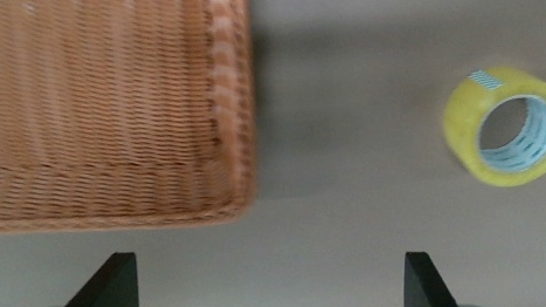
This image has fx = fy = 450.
Moving straight along its axis, the tool tip reaches the level of the basket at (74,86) after 261 millimeters.
The gripper is lined up with the basket once it moves 201 millimeters left and 44 millimeters up.
